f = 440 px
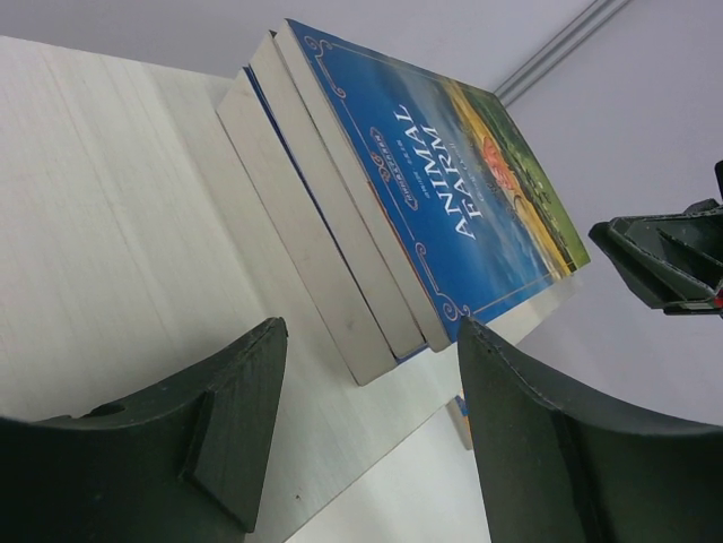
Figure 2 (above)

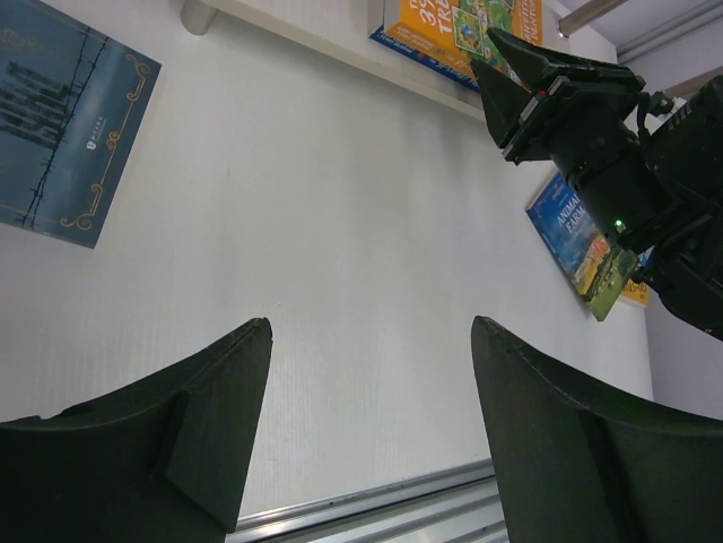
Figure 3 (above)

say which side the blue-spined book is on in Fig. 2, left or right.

right

